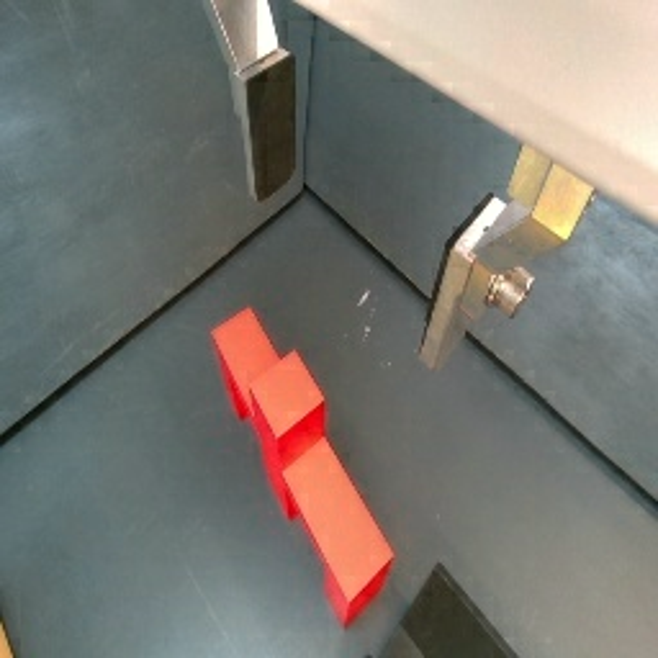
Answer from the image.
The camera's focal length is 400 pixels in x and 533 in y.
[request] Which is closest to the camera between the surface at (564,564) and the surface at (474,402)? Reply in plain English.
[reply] The surface at (564,564), by the look of it.
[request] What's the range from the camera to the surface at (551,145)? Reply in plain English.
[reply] About 6.5 centimetres from the camera.
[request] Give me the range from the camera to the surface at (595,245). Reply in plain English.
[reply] Close to 29.6 centimetres.
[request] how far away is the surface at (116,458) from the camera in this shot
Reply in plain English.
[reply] It's about 30.3 centimetres away.
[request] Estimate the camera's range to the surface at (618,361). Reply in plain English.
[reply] It's roughly 29.3 centimetres from the lens.
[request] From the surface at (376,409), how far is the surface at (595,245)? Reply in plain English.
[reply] approx 18.7 centimetres
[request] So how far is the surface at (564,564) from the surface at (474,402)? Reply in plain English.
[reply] That's roughly 10.2 centimetres.
